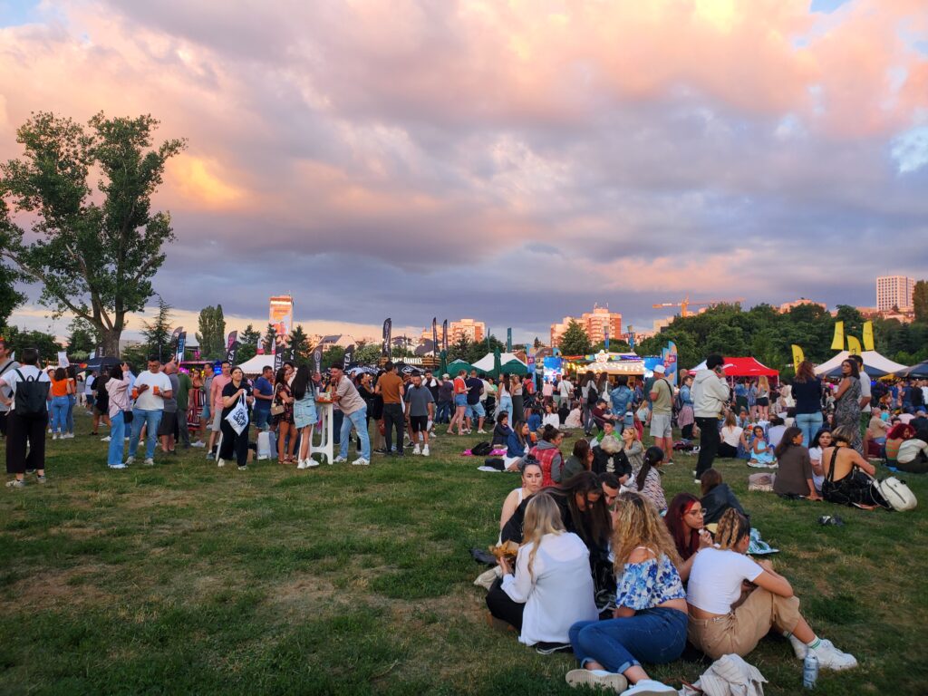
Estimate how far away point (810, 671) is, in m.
3.440
